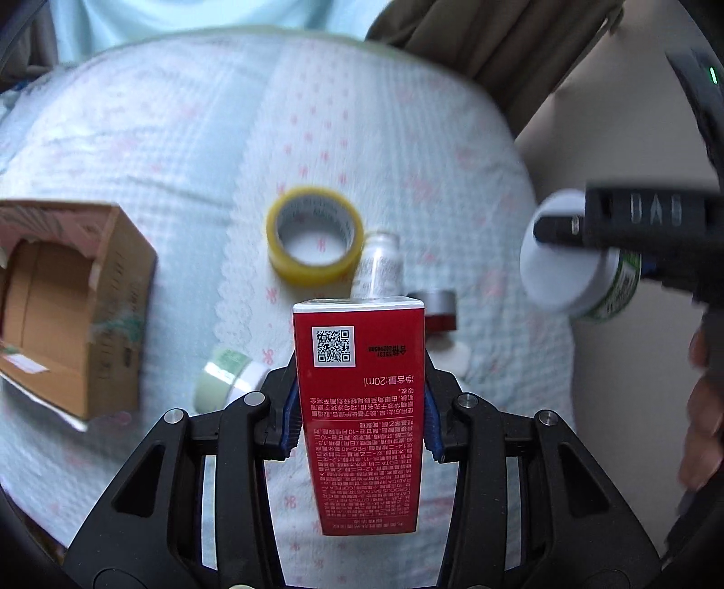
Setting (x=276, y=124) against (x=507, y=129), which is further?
(x=507, y=129)

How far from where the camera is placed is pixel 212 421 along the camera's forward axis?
0.07m

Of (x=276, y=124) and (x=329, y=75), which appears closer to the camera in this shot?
(x=276, y=124)

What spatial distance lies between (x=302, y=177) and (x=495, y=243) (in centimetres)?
27.0

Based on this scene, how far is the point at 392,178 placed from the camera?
341 mm

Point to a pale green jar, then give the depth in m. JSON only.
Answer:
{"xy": [228, 376], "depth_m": 0.179}

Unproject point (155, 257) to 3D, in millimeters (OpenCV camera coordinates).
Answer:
(-215, -21, 231)

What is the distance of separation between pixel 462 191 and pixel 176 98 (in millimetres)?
463

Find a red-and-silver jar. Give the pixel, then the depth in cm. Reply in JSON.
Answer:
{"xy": [439, 308], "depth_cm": 26.0}

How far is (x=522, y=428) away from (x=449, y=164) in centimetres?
39.2

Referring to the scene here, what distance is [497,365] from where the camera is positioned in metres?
0.30

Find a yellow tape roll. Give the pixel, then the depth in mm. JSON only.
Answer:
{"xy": [314, 247], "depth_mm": 288}

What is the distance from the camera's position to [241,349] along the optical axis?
237 millimetres

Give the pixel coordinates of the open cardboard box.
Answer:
[73, 308]

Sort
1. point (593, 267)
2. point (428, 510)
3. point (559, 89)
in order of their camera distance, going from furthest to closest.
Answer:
1. point (559, 89)
2. point (428, 510)
3. point (593, 267)

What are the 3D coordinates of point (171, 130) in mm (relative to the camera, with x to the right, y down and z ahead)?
(-260, -199, 272)

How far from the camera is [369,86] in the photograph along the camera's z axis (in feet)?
1.29

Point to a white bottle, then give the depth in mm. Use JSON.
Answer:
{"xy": [378, 271], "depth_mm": 255}

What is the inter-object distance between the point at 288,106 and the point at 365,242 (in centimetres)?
24.4

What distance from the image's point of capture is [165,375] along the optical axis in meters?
0.20

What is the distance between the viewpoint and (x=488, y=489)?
4.2 centimetres

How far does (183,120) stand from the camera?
0.28m

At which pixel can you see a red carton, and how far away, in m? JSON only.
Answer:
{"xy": [359, 399], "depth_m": 0.075}
